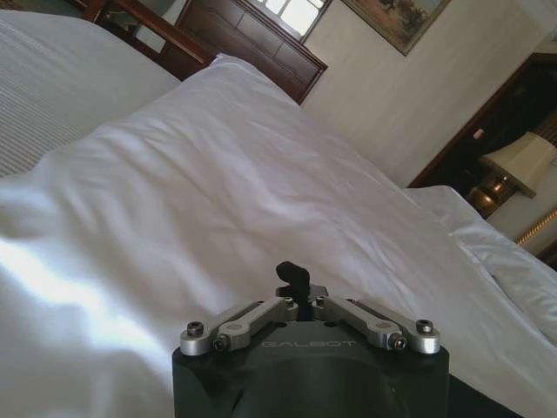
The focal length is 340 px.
point (413, 126) camera range - 3.434 m
point (413, 126) to point (57, 45) dist - 3.241 m
point (30, 158) range from camera - 0.468 m
point (164, 121) observed depth - 0.398 m
